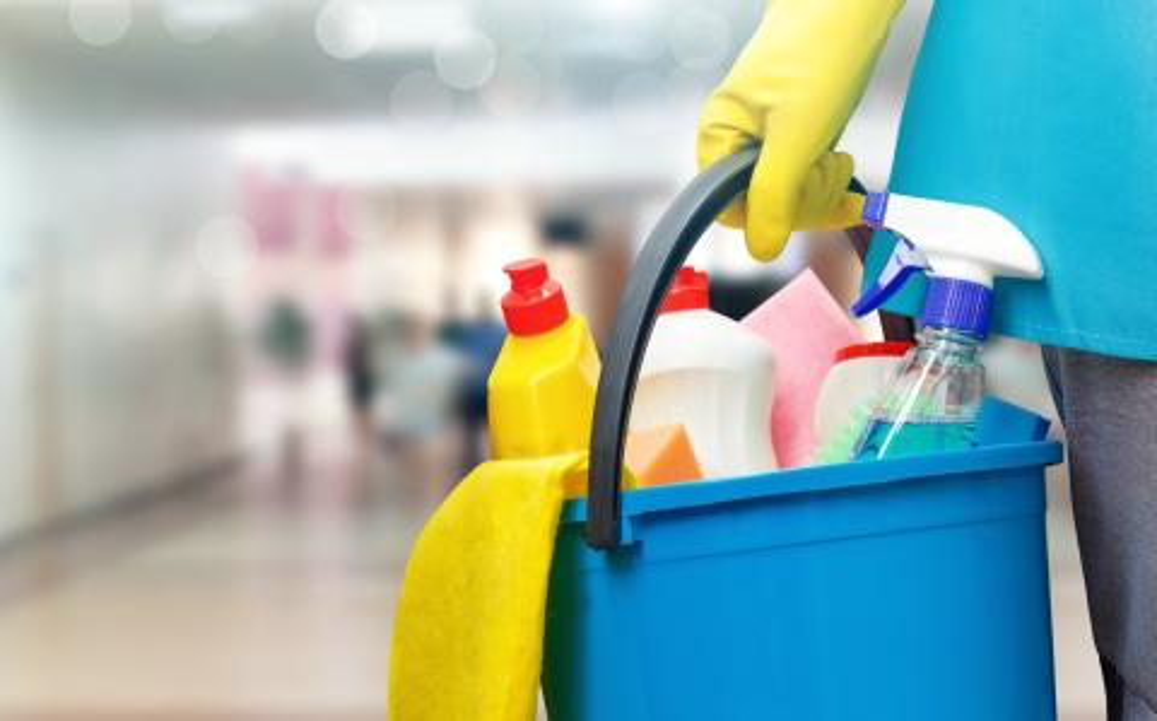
Prompt: Does the white detergent bottle at (707, 382) measure wider than 0.21 m across? Return a boolean.
Response: false

Prompt: 0.045 m of clearance, enough for the yellow bottle at (541, 370)? Return a boolean.
Response: false

Prompt: What depth would a depth sensor at the camera report for the cleaning supply at (943, 317)? No need to be exact.
Response: 1.4 m

